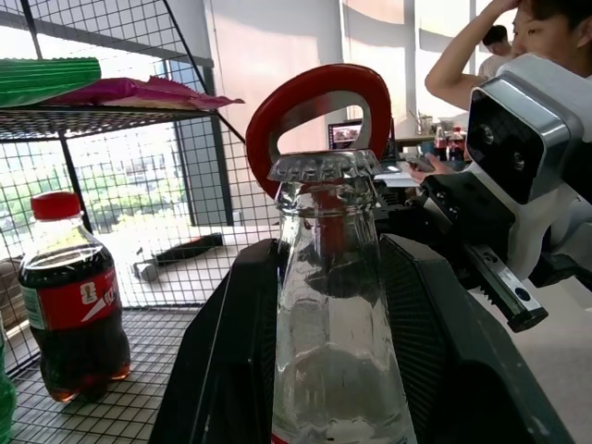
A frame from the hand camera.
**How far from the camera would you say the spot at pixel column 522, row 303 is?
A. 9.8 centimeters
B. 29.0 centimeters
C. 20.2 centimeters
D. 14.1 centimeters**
D.

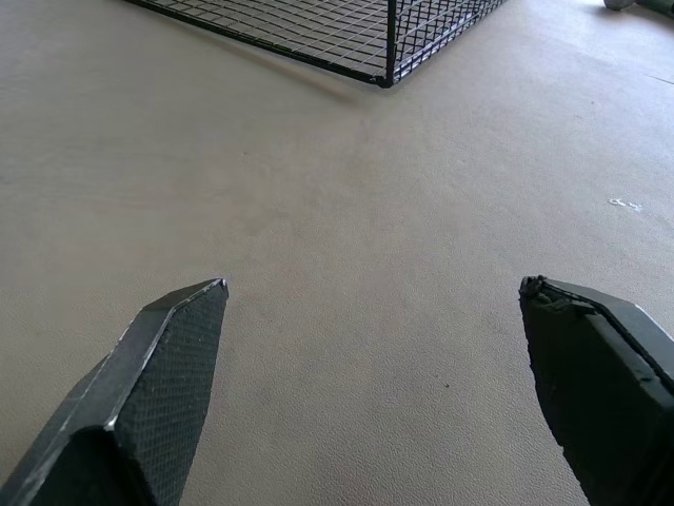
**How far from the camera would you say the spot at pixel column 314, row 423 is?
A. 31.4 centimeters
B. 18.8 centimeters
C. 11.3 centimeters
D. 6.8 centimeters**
C.

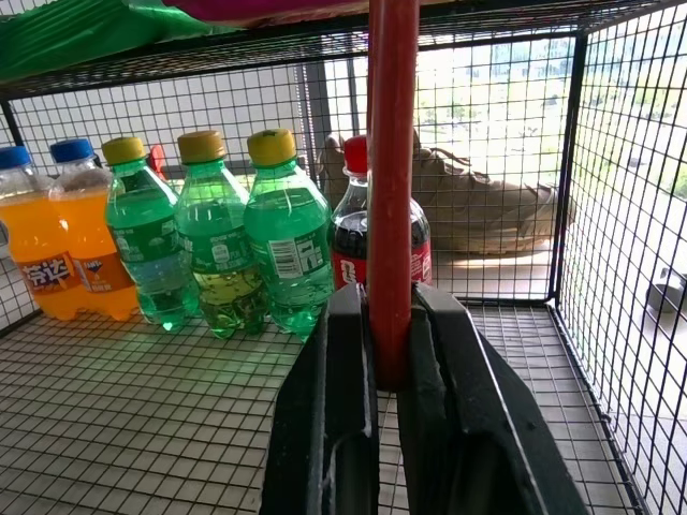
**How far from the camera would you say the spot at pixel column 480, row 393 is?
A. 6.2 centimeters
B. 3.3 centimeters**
A.

